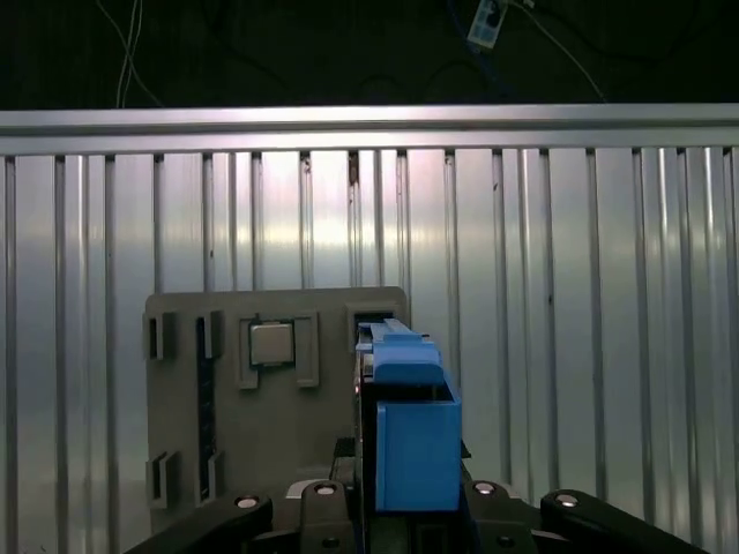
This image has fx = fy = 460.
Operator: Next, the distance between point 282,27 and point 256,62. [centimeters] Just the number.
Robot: 11.9
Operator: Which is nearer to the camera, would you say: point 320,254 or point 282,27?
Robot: point 320,254
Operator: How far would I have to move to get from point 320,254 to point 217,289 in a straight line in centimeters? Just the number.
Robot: 8.8
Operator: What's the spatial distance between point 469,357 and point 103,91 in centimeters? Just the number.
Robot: 128.4
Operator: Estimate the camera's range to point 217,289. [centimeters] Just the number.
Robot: 37.3
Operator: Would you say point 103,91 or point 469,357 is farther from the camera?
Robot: point 103,91
